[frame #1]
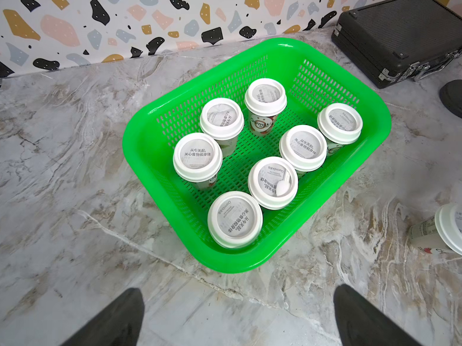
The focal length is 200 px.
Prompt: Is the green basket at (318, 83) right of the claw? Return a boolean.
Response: True

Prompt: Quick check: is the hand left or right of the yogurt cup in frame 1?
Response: Right.

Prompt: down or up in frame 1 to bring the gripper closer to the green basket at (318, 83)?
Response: Up.

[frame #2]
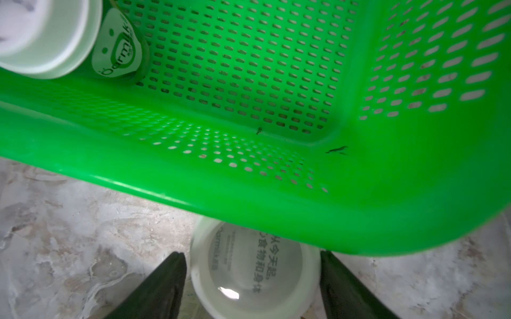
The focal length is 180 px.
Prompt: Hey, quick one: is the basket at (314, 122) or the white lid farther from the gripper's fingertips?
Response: The basket.

